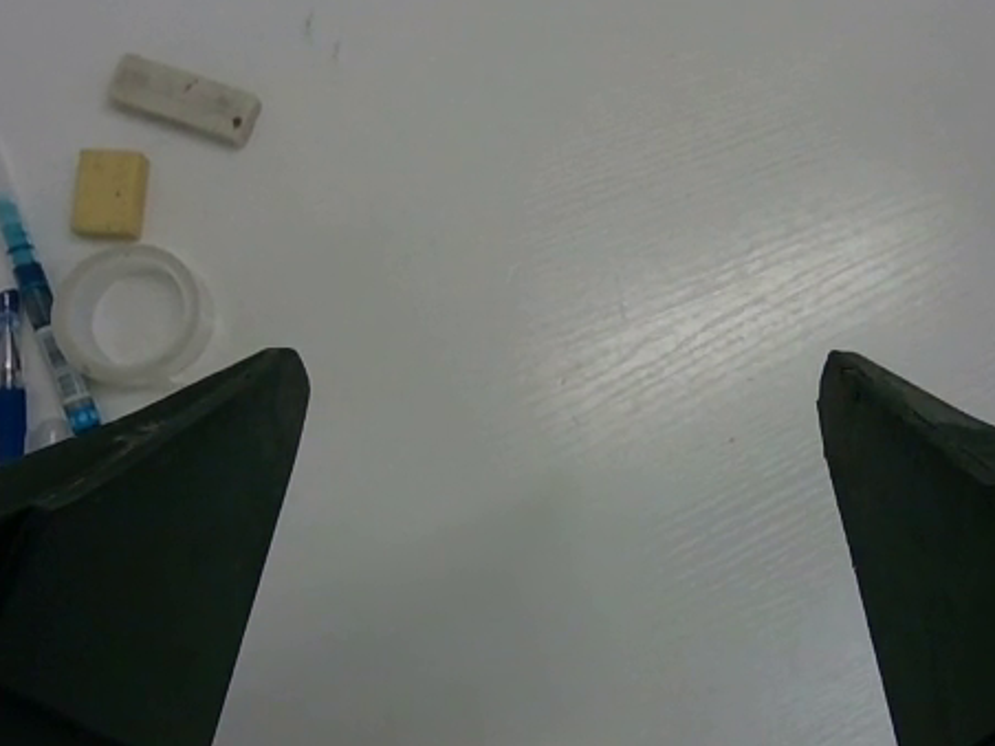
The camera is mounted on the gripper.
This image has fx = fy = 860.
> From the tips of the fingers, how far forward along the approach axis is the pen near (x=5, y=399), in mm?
Roughly 76 mm.
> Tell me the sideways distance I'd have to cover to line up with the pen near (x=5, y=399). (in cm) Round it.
From here, 20 cm to the left.
